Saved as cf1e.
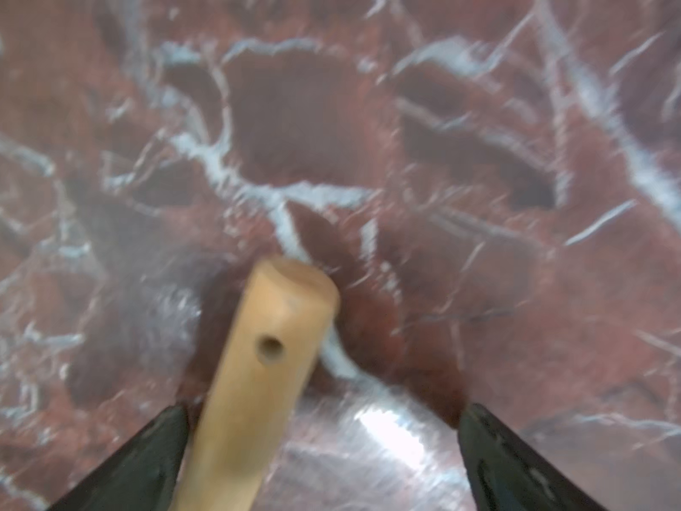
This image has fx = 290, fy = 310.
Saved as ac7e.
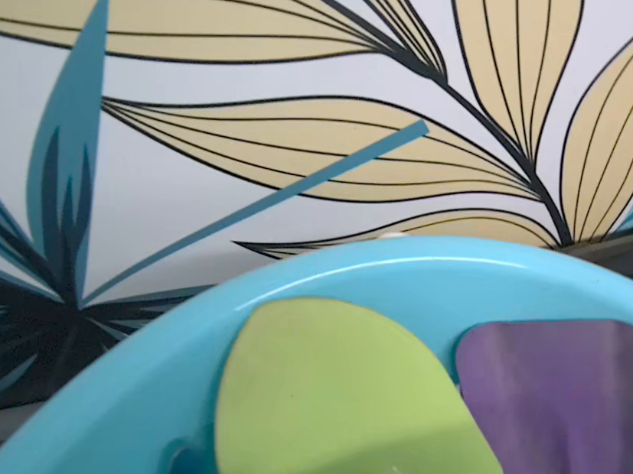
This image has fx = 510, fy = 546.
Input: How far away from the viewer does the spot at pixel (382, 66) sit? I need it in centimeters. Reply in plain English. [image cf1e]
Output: 7.9 centimeters, roughly.
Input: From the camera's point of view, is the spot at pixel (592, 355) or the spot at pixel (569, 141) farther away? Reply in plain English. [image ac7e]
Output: The spot at pixel (569, 141).
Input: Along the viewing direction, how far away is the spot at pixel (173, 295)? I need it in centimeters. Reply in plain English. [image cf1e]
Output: The spot at pixel (173, 295) sits about 8.6 centimeters away.
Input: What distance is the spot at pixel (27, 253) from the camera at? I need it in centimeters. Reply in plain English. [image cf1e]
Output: The depth is 8.1 centimeters.
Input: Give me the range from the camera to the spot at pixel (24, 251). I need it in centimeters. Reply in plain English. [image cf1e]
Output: The spot at pixel (24, 251) sits about 8.1 centimeters away.
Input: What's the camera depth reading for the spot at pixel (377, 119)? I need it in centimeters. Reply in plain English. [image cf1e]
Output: 8.2 centimeters or so.
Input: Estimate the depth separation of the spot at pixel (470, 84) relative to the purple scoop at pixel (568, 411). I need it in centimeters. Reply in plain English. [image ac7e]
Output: It's 13.1 centimeters deeper.
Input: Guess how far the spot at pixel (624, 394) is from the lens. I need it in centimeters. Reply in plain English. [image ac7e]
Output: About 14.7 centimeters.
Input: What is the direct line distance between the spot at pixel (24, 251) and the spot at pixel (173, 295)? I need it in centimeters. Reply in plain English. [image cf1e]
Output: approx 4.6 centimeters
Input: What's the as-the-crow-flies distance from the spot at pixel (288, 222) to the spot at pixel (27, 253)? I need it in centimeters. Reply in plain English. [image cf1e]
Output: I get 8.1 centimeters.
